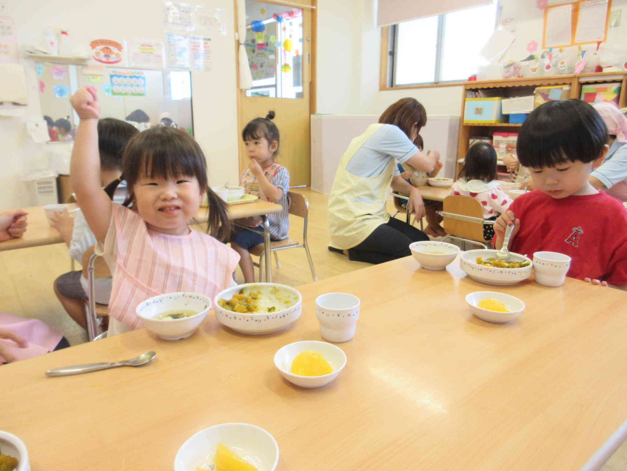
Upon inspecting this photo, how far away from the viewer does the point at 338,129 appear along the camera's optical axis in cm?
568

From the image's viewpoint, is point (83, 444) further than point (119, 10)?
No

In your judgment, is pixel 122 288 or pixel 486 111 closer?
pixel 122 288

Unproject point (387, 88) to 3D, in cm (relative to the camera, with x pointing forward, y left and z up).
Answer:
(633, -110, 217)

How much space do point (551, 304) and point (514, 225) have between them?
1.50 ft

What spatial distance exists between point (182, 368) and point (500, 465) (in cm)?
49

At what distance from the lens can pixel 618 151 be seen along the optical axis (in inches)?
83.5

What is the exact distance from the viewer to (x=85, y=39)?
13.7ft

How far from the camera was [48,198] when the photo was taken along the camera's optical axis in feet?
13.3

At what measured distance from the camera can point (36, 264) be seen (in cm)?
327

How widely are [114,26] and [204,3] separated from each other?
1.08m

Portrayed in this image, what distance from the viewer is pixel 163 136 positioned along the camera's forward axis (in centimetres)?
109

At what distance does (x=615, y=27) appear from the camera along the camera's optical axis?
395cm

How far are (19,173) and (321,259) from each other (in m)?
3.04

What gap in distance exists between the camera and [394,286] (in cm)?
108

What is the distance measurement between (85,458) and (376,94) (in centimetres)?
659

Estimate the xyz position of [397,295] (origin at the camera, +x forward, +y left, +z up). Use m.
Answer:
(1.02, -0.20, -0.14)

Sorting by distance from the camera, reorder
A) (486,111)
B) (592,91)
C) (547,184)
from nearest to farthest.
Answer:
(547,184)
(592,91)
(486,111)

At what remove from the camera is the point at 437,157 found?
291cm

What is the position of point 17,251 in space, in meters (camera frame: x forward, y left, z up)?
(3.62, 2.51, -0.13)

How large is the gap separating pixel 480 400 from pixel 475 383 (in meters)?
0.04

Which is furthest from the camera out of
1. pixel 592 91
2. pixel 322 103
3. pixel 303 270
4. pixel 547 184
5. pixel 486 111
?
pixel 322 103

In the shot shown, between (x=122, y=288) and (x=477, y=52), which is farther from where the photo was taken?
(x=477, y=52)
